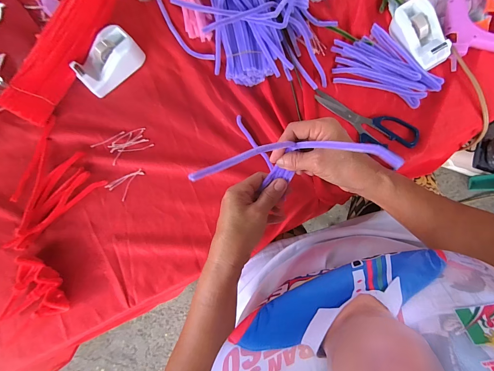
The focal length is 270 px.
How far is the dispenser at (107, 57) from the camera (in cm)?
41.6
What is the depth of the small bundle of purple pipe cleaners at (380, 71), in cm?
42.6
